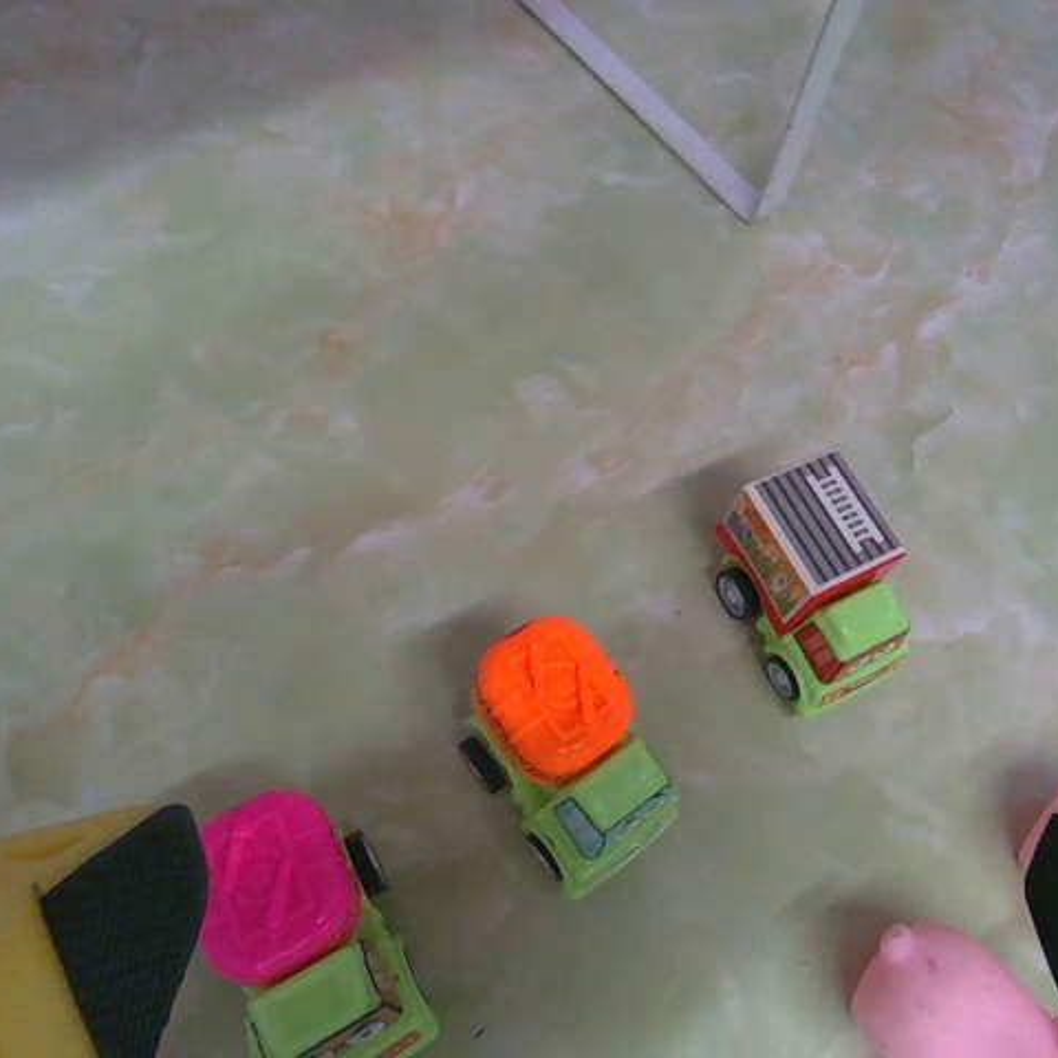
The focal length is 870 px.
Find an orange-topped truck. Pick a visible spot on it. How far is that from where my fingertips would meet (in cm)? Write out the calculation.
Where the fingertips would meet: pixel (620, 799), depth ≈ 9.5 cm
Orange-topped truck: pixel (554, 739), depth ≈ 16.0 cm
Ahead = object depth - fingertip depth = 16.0 - 9.5 = 6.5 cm
Right of the fingertips ≈ -1.1 cm
Down from the fingertips ≈ 0.9 cm
Distance = √(ahead² + right² + down²) = √(6.5² + (-1.1)² + 0.9²) = 6.7 cm
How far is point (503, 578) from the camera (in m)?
0.21
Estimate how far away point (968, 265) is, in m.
0.28
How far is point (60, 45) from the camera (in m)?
0.27
